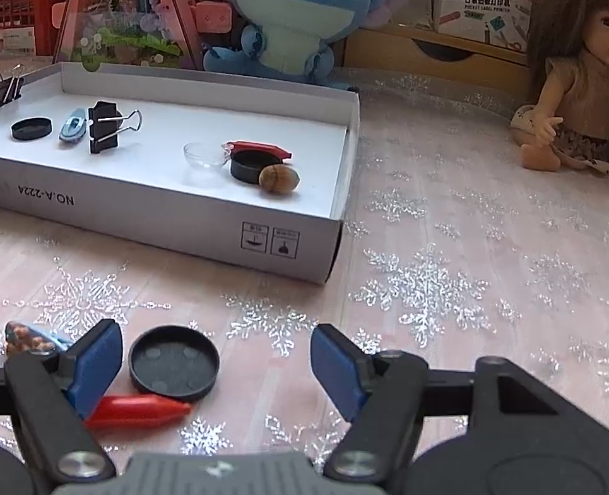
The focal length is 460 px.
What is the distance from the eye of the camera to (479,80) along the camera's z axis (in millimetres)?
514

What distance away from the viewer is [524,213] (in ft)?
1.058

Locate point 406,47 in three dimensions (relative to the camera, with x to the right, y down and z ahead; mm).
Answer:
(127, -230, 510)

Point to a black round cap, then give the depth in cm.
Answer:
(173, 368), 16.6 cm

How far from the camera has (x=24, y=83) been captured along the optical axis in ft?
1.169

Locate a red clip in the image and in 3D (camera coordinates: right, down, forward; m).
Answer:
(139, 409), at (-0.053, 0.055, 0.143)

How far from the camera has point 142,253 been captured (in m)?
0.221

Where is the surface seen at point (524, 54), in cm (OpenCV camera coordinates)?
(27.7, -22.4, 49.5)

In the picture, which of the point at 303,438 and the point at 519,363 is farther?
the point at 519,363

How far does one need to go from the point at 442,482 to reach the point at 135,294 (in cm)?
17.0

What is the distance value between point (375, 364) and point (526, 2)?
21.70 inches

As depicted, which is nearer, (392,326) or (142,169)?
(392,326)

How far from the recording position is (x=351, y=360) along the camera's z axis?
99 mm

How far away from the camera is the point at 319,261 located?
217mm

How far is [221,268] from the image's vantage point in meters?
0.223

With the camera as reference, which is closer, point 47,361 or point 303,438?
point 47,361

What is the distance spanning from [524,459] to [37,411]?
0.075 m

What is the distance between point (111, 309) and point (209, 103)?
27.3cm

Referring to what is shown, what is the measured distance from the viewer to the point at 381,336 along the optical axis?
202 mm
